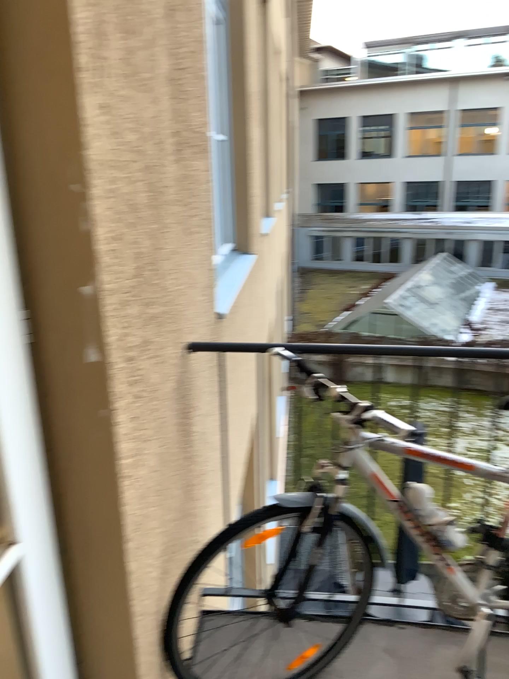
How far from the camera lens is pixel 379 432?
1.49 meters

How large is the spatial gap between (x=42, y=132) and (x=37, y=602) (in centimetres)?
90

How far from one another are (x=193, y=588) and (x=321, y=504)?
1.49 feet

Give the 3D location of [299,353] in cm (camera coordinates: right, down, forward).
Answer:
(15, 7, 184)

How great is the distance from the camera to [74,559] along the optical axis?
1260 mm

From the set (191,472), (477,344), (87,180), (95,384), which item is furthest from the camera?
(191,472)

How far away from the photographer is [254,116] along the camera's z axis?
422 cm

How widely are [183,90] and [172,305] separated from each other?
661 millimetres

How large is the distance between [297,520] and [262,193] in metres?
3.30

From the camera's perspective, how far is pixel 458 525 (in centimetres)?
179

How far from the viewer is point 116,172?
1.16m

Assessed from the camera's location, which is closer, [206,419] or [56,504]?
[56,504]

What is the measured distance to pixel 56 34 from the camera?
96 centimetres

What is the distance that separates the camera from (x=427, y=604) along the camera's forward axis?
76.9 inches

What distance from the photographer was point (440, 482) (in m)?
1.92

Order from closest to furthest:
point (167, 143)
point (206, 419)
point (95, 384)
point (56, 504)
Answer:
point (95, 384) < point (56, 504) < point (167, 143) < point (206, 419)

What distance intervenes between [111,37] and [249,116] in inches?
127

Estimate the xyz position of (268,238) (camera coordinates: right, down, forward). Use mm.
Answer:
(115, -748, 4512)

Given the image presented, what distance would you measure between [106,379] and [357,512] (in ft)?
3.15

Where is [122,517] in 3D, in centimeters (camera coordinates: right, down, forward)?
(-29, 40, 123)

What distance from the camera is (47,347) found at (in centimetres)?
112

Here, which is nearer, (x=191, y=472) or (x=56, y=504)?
(x=56, y=504)

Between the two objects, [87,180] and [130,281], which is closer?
[87,180]
